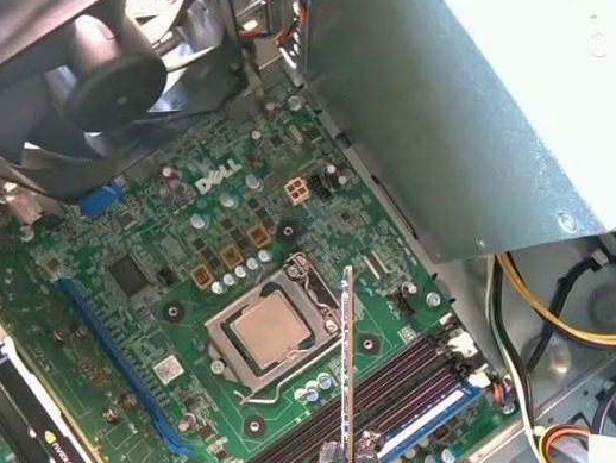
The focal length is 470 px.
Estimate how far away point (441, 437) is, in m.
0.251
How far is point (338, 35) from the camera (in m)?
0.192
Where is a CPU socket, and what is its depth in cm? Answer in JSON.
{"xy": [280, 326], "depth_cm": 25.0}
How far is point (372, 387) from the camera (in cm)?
25.2
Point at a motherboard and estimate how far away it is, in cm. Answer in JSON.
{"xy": [163, 364], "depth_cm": 25.1}
